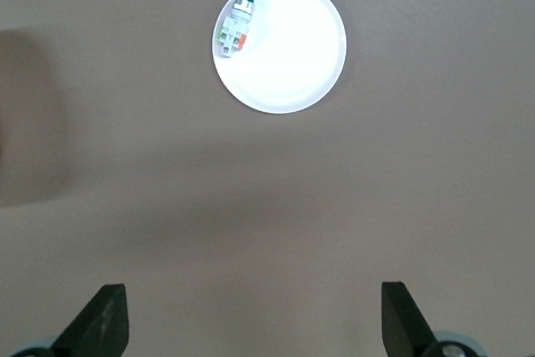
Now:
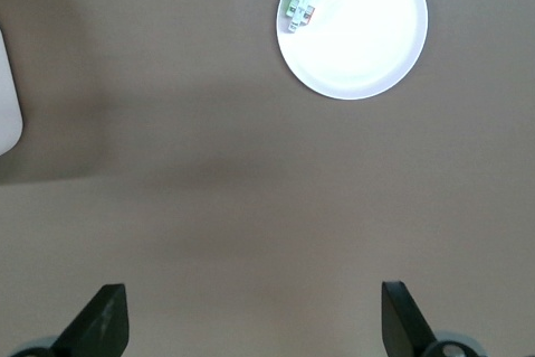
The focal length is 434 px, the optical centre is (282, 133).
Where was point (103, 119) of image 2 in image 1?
[68, 145]
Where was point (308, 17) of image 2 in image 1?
[239, 42]
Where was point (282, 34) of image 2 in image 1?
[218, 59]
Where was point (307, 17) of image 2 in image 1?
[238, 42]
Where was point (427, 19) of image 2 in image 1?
[345, 36]
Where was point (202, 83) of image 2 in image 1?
[153, 107]
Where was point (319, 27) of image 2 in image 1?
[252, 51]
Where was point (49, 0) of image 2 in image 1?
[18, 43]
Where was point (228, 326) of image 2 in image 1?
[192, 336]
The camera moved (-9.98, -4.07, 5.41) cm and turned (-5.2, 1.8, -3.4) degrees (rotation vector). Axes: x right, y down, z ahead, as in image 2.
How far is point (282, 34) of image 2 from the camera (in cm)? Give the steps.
Match in image 1: (218, 59)
Lens distortion: small
Corrected for the turn = (218, 59) rotated by (5.2, -1.8, 3.4) degrees = (208, 13)
Shift in x = 208 - 282 = -74 px
Pixels from centre = 208 - 282 = -74 px
Depth = (focal length × move right - pixels from centre × move ahead) / shift = (434 × (-9.98) - (-74) × 5.41) / (-74) = (-4331.32 - (-400.34)) / (-74) = -3930.98 / (-74) = 53.1 cm
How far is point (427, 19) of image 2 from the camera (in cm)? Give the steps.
Match in image 1: (345, 36)
Lens distortion: small
Corrected for the turn = (345, 36) rotated by (5.2, -1.8, 3.4) degrees = (339, -2)
Shift in x = 339 - 427 = -88 px
Pixels from centre = 339 - 282 = 57 px
Depth = (focal length × move right - pixels from centre × move ahead) / shift = (434 × (-9.98) - 57 × 5.41) / (-88) = (-4331.32 - 308.37) / (-88) = -4639.69 / (-88) = 52.7 cm
